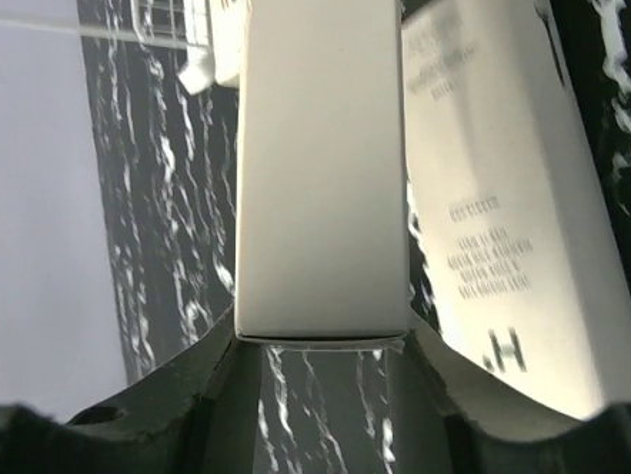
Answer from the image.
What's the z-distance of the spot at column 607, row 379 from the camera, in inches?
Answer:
6.2 in
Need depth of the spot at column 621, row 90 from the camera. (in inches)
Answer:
6.9 in
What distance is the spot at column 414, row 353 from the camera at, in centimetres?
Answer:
10.3 cm
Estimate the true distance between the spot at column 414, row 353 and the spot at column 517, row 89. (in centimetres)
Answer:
10.2 cm
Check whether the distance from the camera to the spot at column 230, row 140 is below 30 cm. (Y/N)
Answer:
N
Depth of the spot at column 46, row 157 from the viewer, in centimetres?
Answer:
72.2 cm
